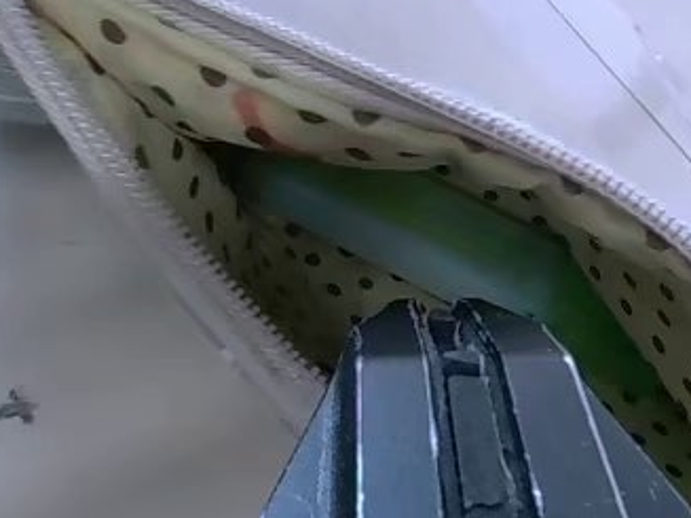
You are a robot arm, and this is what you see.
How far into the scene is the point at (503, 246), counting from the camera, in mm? 122 mm
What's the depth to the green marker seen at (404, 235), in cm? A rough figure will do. 13 cm
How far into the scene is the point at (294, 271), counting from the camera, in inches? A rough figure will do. 6 in
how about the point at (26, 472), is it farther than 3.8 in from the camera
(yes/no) Yes
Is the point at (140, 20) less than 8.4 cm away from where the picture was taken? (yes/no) No
